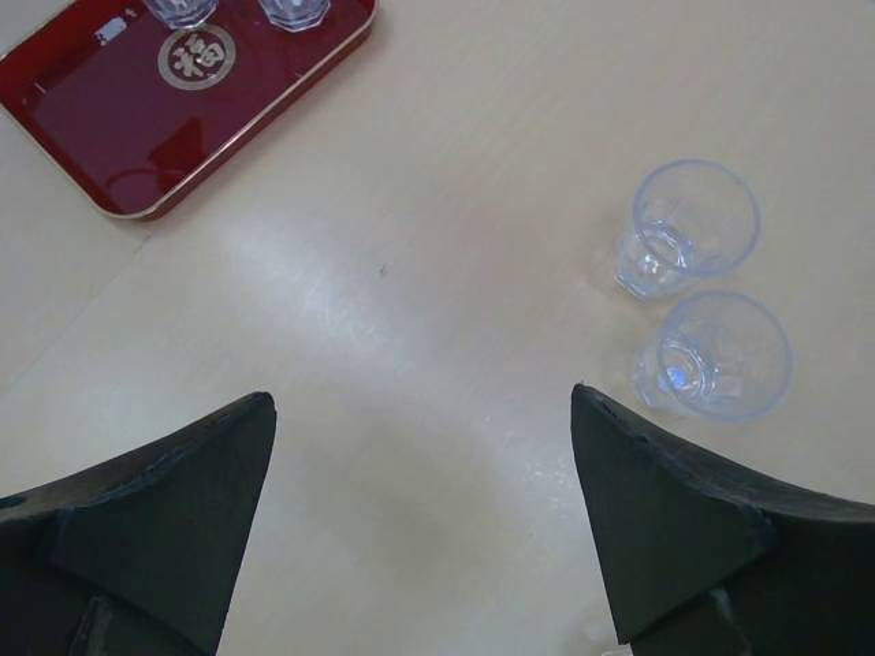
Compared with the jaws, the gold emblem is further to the left in the image.
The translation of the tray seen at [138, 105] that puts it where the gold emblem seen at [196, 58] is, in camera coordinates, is 3.6 centimeters right, 3.7 centimeters up and 0.8 centimeters forward.
